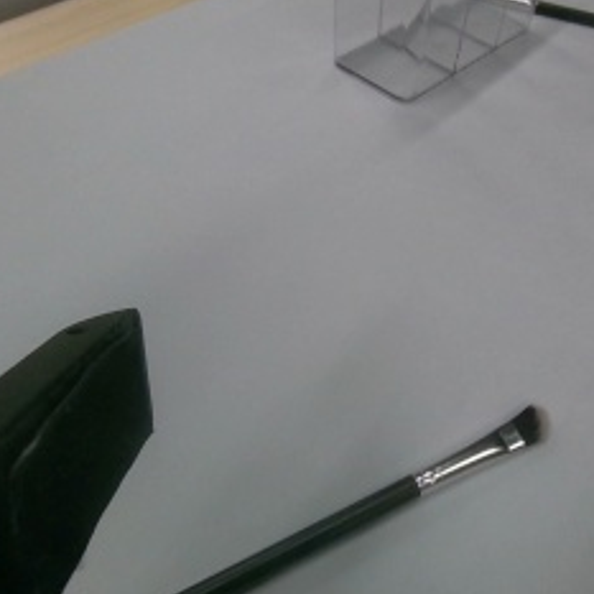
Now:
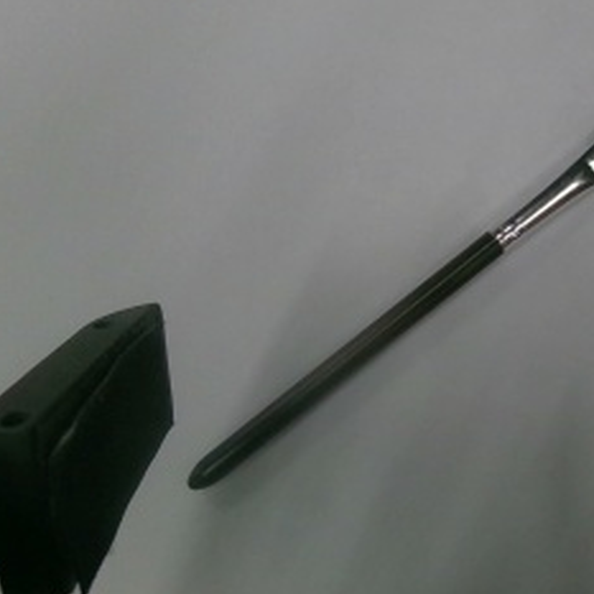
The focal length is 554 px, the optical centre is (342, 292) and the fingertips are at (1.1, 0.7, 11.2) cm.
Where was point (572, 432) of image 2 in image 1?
out of view
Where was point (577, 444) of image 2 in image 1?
out of view
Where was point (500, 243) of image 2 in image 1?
[419, 486]
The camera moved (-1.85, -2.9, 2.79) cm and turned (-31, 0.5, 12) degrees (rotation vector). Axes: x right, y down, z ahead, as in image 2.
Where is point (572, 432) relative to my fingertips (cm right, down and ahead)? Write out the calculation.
In image 1: out of view, so can't triangulate
Depth by eye ≈ 14.8 cm
Right of the camera = (x − centre x) × depth / focal length = (572 − 342) × 14.8 / 554 = 6.1 cm
Down from the camera = (y − centre y) × depth / focal length = (432 − 292) × 14.8 / 554 = 3.7 cm
Offset = (right, down, depth) − fingertips = (6.1, 3.7, 14.8) − (1.1, 0.7, 11.2) = (5.0, 3.0, 3.6) cm
Between the fingers? no
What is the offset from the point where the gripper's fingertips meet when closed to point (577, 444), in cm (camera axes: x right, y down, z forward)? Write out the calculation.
In image 1: out of view, so can't triangulate
Depth by eye ≈ 14.8 cm
Right of the camera = (x − centre x) × depth / focal length = (577 − 342) × 14.8 / 554 = 6.3 cm
Down from the camera = (y − centre y) × depth / focal length = (444 − 292) × 14.8 / 554 = 4.1 cm
Offset = (right, down, depth) − fingertips = (6.3, 4.1, 14.8) − (1.1, 0.7, 11.2) = (5.2, 3.4, 3.6) cm
Between the fingers? no
